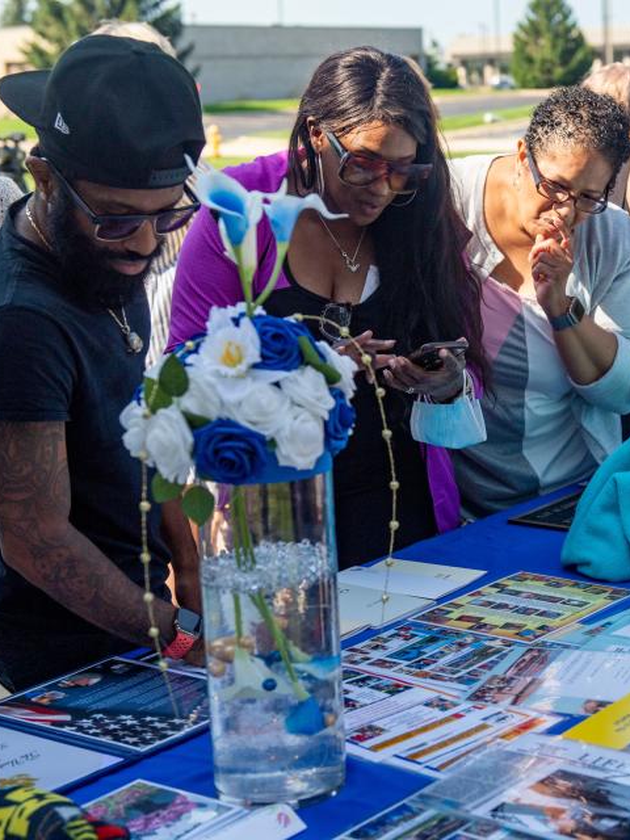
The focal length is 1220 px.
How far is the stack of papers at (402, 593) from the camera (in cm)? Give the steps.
Opposite edges: (339, 614), (485, 571)
Actual size ≈ 27.5 cm
Apparent size = √((485 − 339)² + (614 − 571)²) = 152 px
Depth = focal length × actual size / apparent size = 1220 × 27.5 / 152 = 220.7 cm
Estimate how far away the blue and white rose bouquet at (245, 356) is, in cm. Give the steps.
Opposite edges: (288, 193), (199, 523)
Actual size ≈ 37.4 cm
Apparent size = √((288 − 199)² + (523 − 193)²) = 342 px
Depth = focal length × actual size / apparent size = 1220 × 37.4 / 342 = 133.4 cm
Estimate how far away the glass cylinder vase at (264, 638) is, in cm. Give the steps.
Opposite edges: (268, 483), (285, 804)
Actual size ≈ 37.8 cm
Apparent size = √((285 − 268)² + (804 − 483)²) = 321 px
Depth = focal length × actual size / apparent size = 1220 × 37.8 / 321 = 143.7 cm
